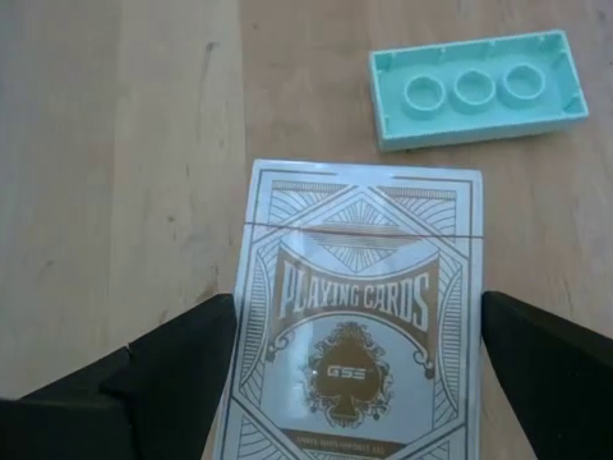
How far would I have to move to get from the white playing-card deck at (354,318) to the surface at (60,234) in a straight line (inches)?
Answer:
~4.0 inches
closer one? the mint brick at (480,88) / the surface at (222,33)
Answer:
the mint brick at (480,88)
The white playing-card deck at (354,318) is how far from the camera (inches)?
Answer:
~4.2 inches
How far is the surface at (60,234) from me, looking through this camera (inches)?
Answer:
~5.5 inches
For this image, determine the depth of the surface at (455,212). (Unit: inches)
Answer:
~4.4 inches
Find the depth of the surface at (517,95). (Unit: inches)
Answer:
~5.0 inches
Need the camera-distance difference: the surface at (507,171) minus the surface at (436,354). (Unit: inches)
Answer:
~1.2 inches
